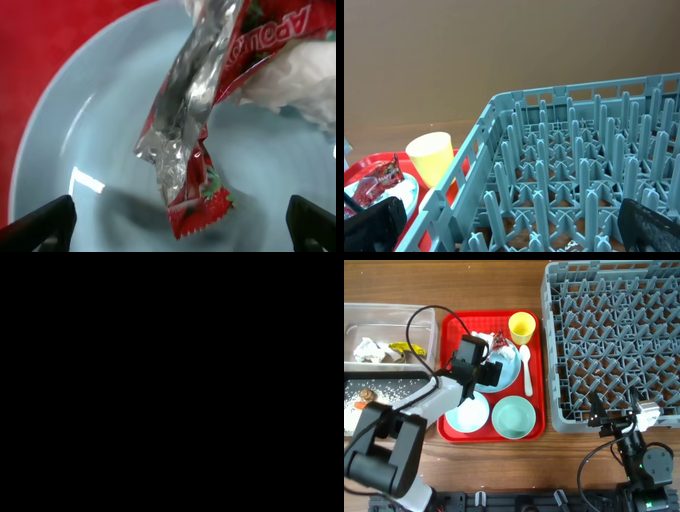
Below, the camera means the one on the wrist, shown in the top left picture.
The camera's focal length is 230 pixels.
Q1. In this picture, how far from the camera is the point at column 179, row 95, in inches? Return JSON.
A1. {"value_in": 3.3}

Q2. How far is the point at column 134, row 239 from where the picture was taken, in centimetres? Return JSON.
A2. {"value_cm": 11.2}

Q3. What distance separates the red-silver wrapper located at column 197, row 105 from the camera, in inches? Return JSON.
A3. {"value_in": 3.0}

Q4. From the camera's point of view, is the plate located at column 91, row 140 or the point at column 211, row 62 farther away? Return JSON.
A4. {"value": "plate located at column 91, row 140"}

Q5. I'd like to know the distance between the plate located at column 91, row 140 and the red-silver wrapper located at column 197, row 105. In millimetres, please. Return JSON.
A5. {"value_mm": 67}

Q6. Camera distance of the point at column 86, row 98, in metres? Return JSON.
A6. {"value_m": 0.118}

